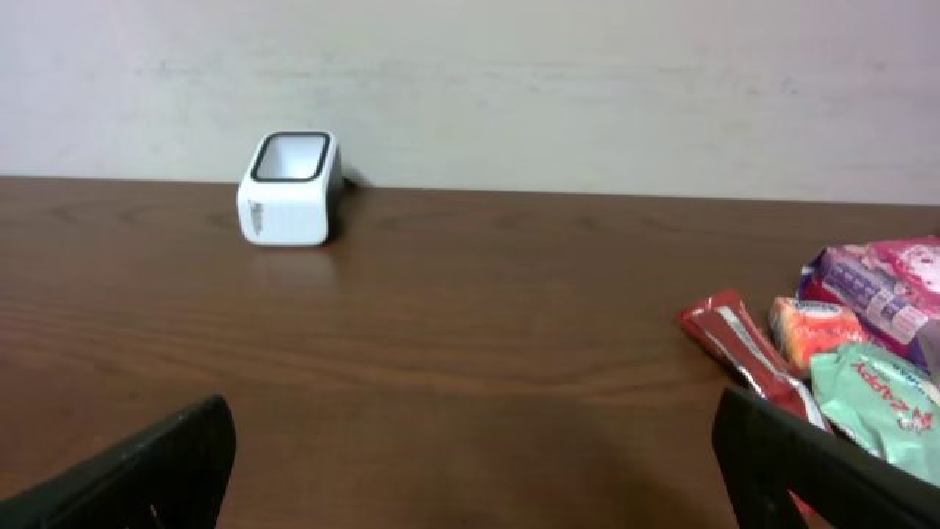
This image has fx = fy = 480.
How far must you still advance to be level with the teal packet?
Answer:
141 mm
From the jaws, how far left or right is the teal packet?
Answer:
230 mm to the right
